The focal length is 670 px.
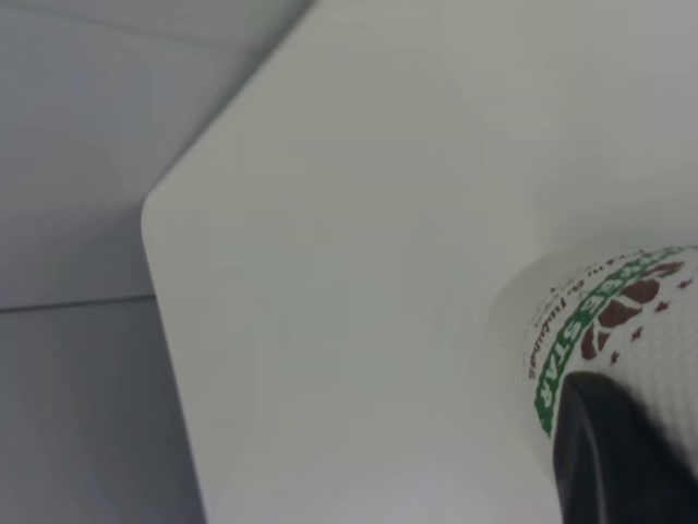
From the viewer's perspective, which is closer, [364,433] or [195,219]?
[364,433]

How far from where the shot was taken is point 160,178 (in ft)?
1.74

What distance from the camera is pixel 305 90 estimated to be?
0.41 m

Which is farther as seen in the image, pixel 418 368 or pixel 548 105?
pixel 418 368

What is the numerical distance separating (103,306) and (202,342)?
19.6 centimetres

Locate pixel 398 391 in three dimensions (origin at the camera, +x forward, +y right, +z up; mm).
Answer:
(374, 24, -68)

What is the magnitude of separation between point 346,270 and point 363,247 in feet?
0.07

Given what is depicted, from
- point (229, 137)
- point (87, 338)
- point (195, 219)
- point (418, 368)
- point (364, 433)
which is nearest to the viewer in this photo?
point (418, 368)

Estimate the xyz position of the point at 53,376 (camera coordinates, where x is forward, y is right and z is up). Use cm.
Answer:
(62.3, -27.9, -9.8)

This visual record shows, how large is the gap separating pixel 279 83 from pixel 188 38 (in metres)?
0.06

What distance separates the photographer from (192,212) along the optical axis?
510 mm

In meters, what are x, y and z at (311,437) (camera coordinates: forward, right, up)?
(0.429, -0.029, -0.107)

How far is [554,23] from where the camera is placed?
29.1 centimetres

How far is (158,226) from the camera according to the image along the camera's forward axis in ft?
1.79

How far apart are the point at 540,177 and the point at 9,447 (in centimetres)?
51.6

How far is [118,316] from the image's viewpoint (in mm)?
666

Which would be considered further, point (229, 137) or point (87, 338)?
point (87, 338)

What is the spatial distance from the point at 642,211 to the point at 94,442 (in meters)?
0.53

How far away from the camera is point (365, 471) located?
396 millimetres

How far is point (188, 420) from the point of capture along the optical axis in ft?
1.76

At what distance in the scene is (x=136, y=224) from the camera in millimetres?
580

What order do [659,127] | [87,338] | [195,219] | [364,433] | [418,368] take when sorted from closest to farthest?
[659,127]
[418,368]
[364,433]
[195,219]
[87,338]

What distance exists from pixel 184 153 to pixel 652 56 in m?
0.34
